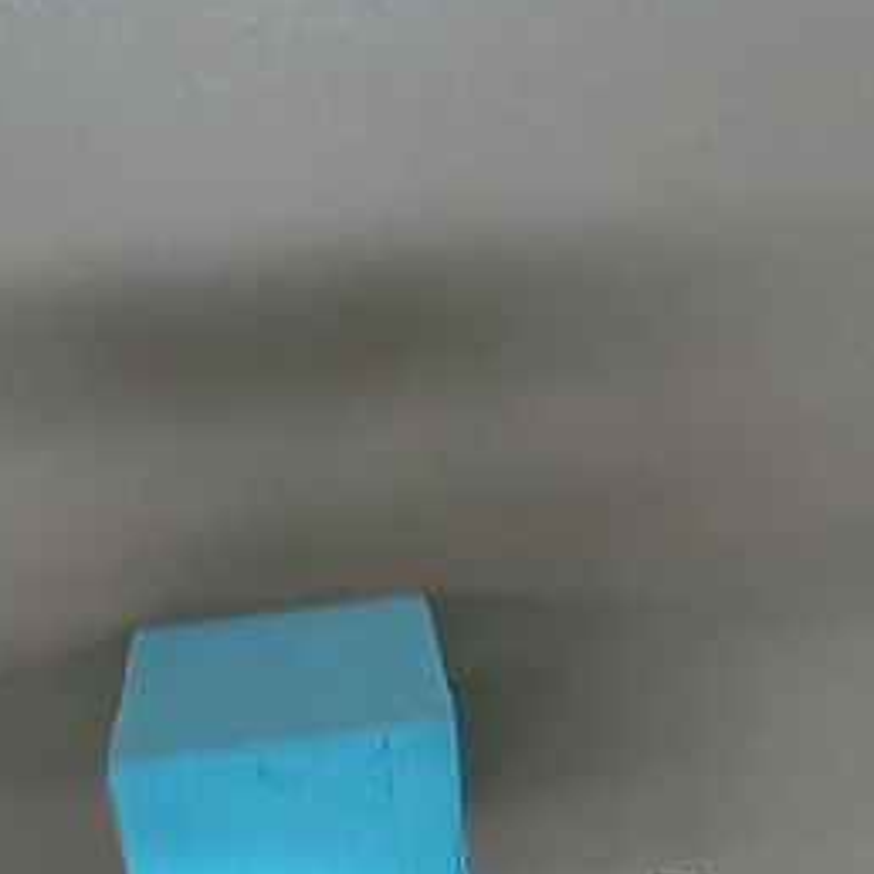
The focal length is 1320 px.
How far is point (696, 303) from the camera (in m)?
0.27
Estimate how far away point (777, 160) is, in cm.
25.9
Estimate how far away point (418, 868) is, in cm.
22.4
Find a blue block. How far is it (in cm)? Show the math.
Position in the image: (282, 736)
Opposite edges: (125, 850), (457, 808)
Size in pixels = sqrt((457 - 125)^2 + (850 - 808)^2) = 335 px
Physical size: about 5.6 cm
Distance = focal length * physical size / size in pixels = 1320 * 5.6 / 335 = 22.1 cm
